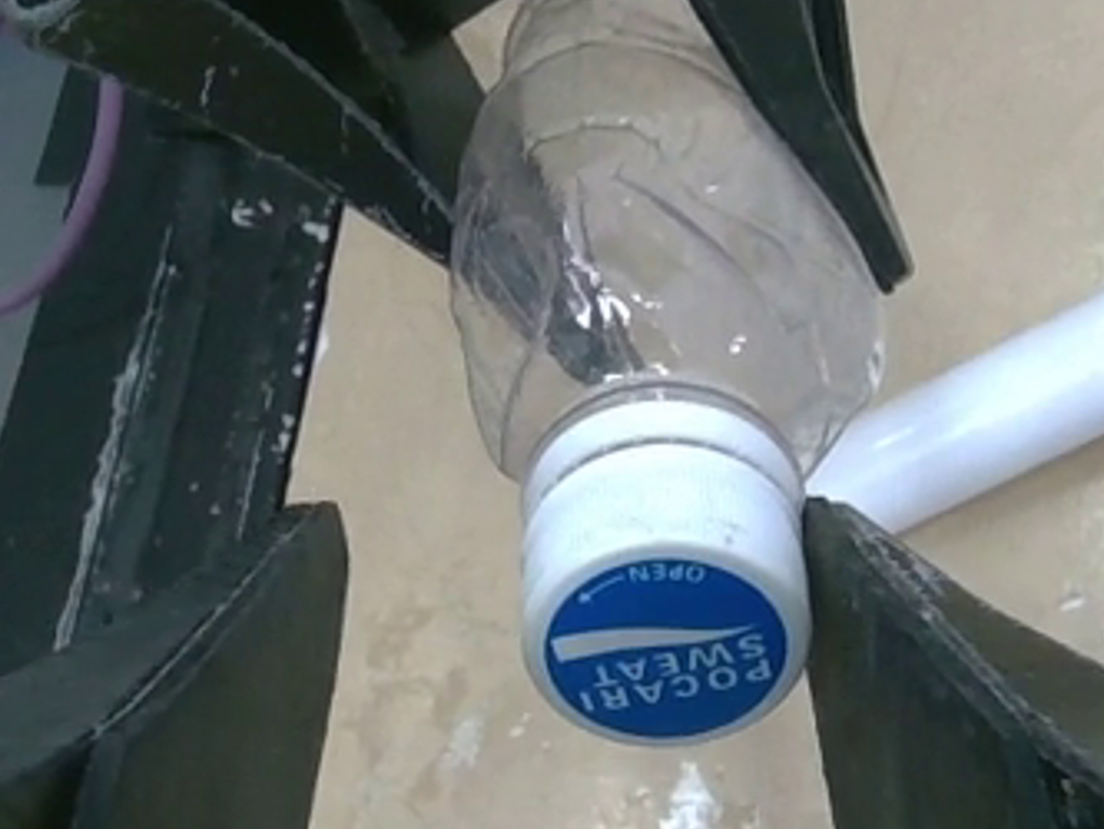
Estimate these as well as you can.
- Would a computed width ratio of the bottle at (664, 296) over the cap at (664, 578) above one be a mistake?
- No.
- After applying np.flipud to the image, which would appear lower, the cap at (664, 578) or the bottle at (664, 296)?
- The bottle.
